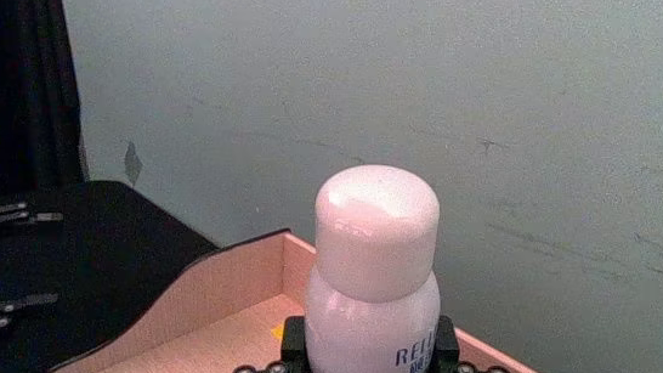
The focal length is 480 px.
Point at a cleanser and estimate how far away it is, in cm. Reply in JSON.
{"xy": [372, 294], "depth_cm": 12.3}
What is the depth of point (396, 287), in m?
0.122
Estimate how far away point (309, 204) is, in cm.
49.3
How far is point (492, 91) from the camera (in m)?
0.329
